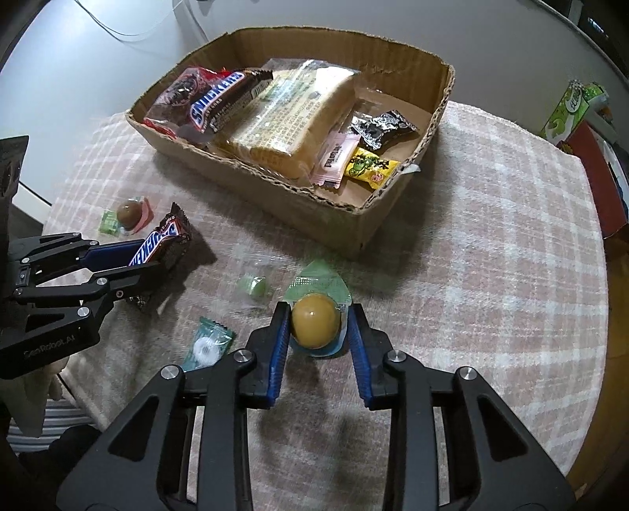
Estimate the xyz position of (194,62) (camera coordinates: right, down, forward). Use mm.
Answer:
(-139, -212, 188)

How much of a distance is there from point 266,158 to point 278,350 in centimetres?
11.2

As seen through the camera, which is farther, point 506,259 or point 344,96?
point 344,96

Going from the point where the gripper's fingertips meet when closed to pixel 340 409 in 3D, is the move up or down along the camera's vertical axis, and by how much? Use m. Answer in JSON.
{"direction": "down", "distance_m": 0.055}

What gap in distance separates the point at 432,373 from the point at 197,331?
0.447ft

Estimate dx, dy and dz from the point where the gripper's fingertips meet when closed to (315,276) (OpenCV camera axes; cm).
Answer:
(-0.1, -2.1, 0.6)

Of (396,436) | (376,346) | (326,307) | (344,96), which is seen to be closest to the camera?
(396,436)

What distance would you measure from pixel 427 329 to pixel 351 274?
5.8 cm

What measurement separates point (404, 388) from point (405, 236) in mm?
106

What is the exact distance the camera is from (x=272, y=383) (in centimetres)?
6.8

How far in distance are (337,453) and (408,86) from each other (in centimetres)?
28.1

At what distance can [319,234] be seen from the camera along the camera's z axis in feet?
0.446

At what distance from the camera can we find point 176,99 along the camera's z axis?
137mm

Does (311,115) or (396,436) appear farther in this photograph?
(311,115)

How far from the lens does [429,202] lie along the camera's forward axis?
15.5cm

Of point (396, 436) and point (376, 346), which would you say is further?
point (376, 346)

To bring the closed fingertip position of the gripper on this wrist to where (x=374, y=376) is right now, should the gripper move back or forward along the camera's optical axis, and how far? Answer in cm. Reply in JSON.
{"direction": "back", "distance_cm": 5.9}

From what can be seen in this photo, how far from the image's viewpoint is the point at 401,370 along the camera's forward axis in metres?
0.069

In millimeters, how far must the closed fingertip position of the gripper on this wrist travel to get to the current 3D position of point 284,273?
36

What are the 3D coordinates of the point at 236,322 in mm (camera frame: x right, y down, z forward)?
(-50, 47, 142)

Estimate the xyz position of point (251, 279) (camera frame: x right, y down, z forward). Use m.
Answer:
(-0.042, 0.020, 0.152)

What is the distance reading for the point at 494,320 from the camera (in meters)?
0.121

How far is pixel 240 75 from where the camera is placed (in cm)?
13.8

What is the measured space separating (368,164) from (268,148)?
0.065 meters

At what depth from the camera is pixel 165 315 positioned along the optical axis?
0.482 feet

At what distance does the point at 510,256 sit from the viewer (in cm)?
13.3

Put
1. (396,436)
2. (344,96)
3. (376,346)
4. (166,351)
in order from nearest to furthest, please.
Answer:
(396,436)
(376,346)
(166,351)
(344,96)
